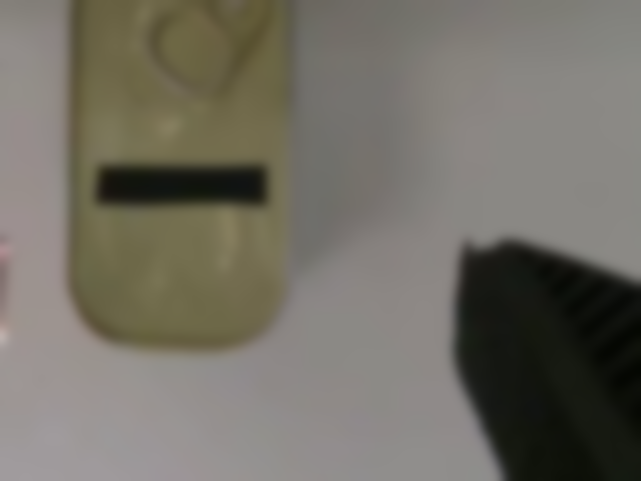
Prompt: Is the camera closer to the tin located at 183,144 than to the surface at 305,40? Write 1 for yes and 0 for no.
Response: 1

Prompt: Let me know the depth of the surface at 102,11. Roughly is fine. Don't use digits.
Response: Twenty centimetres

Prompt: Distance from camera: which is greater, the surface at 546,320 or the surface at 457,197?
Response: The surface at 457,197

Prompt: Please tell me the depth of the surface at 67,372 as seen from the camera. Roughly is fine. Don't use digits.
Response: Twenty-five centimetres

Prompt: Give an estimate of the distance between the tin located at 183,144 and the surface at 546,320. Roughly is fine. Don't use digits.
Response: Twelve centimetres

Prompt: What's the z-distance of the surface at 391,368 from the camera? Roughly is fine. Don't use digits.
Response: Twenty-five centimetres

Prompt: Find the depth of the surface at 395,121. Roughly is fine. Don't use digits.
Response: Twenty-five centimetres

